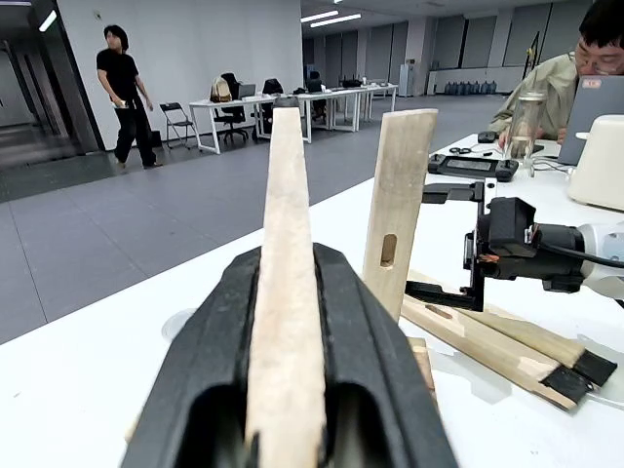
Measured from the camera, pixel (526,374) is 275 millimeters away.
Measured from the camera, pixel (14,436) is 254 millimeters away.
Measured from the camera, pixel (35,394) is 293 millimeters away.
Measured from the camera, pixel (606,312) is 359 millimeters away.
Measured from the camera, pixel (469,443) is 236 millimeters away.
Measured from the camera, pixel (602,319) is 350 millimeters away.
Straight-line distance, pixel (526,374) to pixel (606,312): 188 millimeters.
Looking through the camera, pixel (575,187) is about 665 millimeters away.
